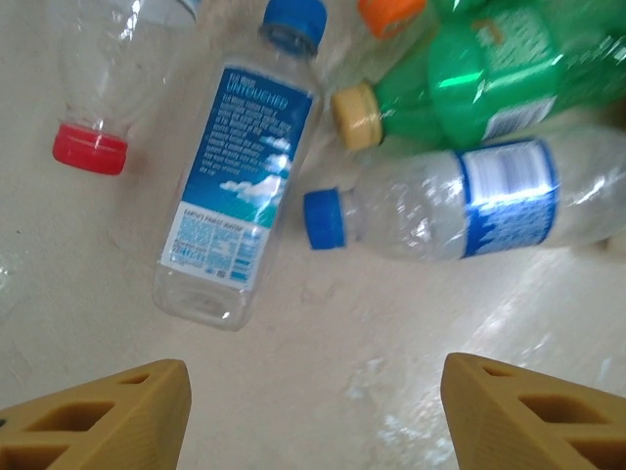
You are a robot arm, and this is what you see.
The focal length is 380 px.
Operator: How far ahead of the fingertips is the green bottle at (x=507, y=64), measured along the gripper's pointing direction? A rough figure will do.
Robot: Roughly 11cm.
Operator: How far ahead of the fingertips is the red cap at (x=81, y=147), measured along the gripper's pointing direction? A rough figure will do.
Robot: Roughly 11cm.
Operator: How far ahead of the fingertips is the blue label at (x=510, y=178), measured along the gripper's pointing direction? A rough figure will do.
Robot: Roughly 9cm.
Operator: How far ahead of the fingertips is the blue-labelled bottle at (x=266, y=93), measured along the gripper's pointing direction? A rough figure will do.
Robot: Roughly 10cm.
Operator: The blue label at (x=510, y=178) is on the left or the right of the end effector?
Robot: Right, I think.
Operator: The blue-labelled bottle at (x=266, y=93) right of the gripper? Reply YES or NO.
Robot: NO.
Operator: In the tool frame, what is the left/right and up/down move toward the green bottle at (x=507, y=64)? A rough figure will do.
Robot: Move 8cm to the right and 7cm up.
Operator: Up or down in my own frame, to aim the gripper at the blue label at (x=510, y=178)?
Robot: You'd move up.
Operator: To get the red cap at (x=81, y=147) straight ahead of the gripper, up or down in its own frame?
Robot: It's up.
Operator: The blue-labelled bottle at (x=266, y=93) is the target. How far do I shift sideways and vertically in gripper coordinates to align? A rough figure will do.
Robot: Move 2cm to the left and 5cm up.
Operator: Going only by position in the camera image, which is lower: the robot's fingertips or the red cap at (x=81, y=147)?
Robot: The robot's fingertips are lower in the camera image.
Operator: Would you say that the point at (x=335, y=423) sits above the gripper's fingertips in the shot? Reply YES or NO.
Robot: NO.
